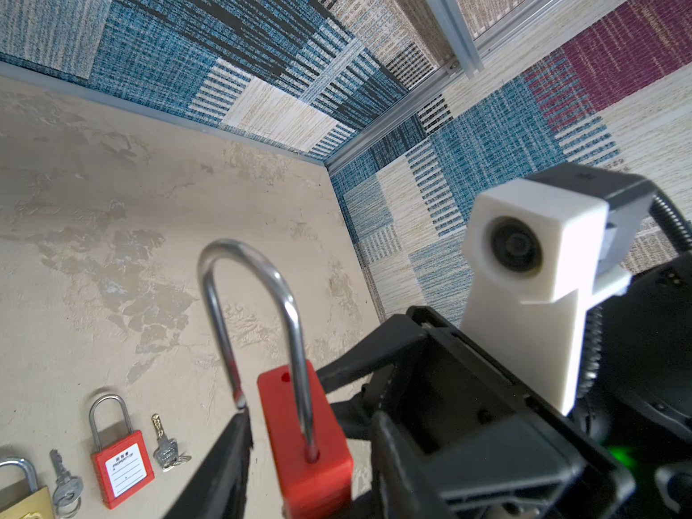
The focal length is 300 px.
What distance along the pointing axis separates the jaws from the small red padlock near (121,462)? 10.8 centimeters
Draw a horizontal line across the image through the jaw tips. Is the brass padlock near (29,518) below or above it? below
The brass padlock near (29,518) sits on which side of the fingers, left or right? left
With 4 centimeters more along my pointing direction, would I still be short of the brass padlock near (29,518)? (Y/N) Y
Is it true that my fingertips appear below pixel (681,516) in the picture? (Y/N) N
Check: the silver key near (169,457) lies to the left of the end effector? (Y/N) Y
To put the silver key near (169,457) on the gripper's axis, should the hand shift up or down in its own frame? down
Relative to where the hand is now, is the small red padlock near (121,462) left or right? left
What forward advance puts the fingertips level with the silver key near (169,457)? 13.8 centimeters
